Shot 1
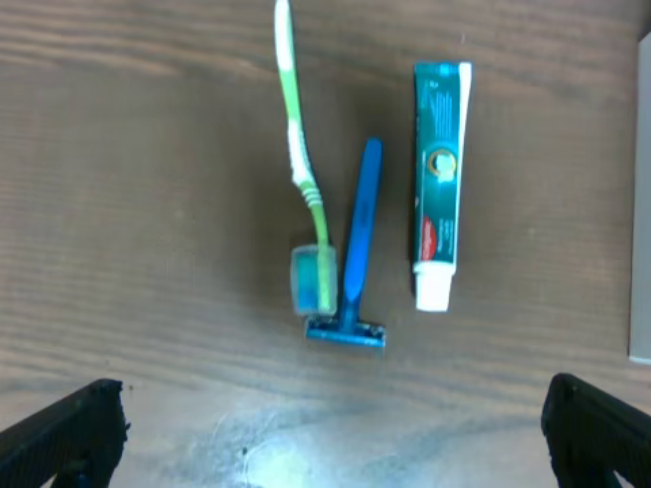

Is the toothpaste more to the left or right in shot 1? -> right
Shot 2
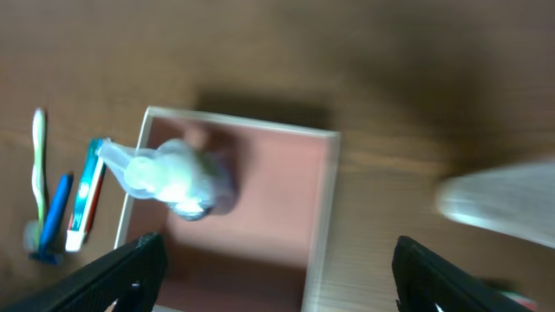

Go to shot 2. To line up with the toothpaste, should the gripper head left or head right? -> left
